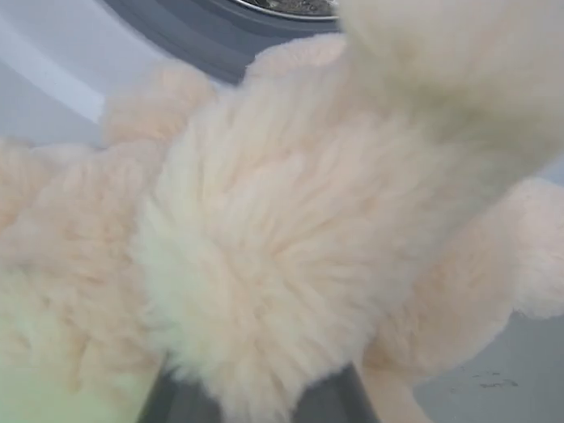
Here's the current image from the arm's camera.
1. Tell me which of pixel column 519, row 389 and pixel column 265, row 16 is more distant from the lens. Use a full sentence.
Comparing pixel column 519, row 389 with pixel column 265, row 16, the object at greater depth is pixel column 519, row 389.
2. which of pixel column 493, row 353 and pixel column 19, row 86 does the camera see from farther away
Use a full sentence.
Checking pixel column 493, row 353 against pixel column 19, row 86, the farther from the camera turns out to be pixel column 493, row 353.
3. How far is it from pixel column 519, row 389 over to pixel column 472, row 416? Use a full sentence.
distance from pixel column 519, row 389 to pixel column 472, row 416 is roughly 11.2 cm
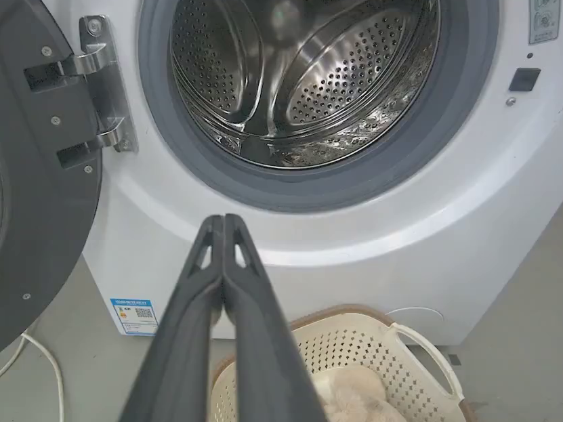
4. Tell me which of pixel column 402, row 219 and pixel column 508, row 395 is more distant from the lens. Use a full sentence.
Comparing pixel column 402, row 219 with pixel column 508, row 395, the object at greater depth is pixel column 508, row 395.
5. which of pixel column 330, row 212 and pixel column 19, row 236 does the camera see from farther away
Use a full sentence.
Checking pixel column 330, row 212 against pixel column 19, row 236, the farther from the camera turns out to be pixel column 330, row 212.
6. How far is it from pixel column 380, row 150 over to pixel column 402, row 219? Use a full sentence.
distance from pixel column 380, row 150 to pixel column 402, row 219 is roughly 9.3 cm
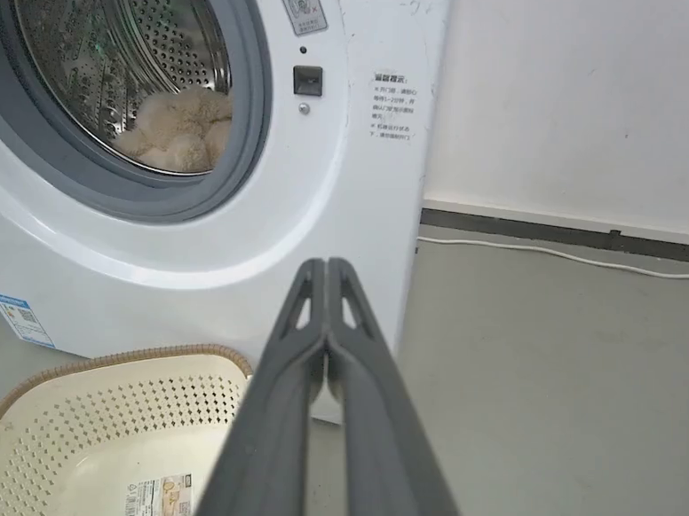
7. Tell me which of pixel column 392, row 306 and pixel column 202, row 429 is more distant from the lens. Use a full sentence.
Comparing pixel column 392, row 306 with pixel column 202, row 429, the object at greater depth is pixel column 202, row 429.
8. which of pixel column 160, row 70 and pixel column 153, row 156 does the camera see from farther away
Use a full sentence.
Checking pixel column 160, row 70 against pixel column 153, row 156, the farther from the camera turns out to be pixel column 160, row 70.
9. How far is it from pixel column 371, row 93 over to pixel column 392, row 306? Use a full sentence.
distance from pixel column 371, row 93 to pixel column 392, row 306 is roughly 20.8 cm
